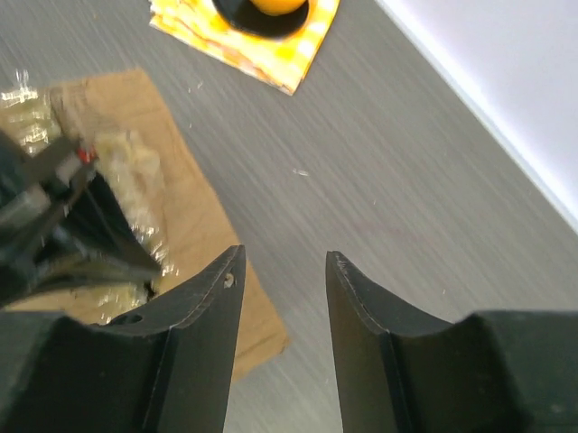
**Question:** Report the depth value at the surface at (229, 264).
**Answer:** 12.1cm.

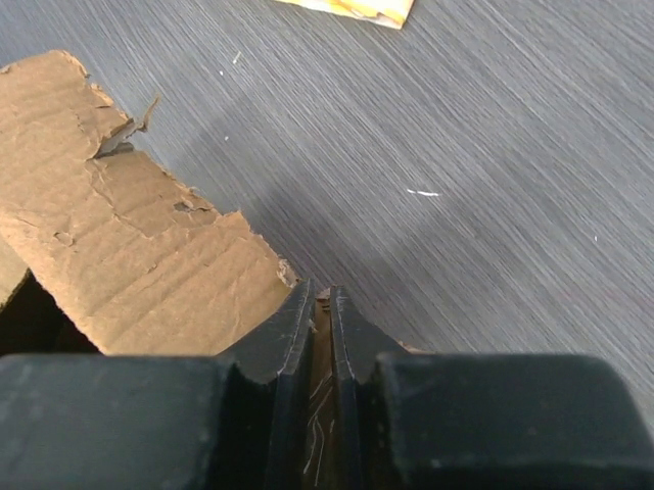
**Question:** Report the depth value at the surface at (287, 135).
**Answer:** 30.7cm.

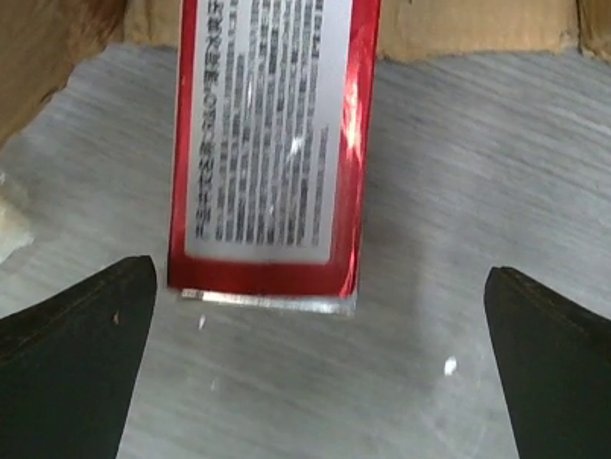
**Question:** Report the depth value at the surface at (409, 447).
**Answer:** 19.2cm.

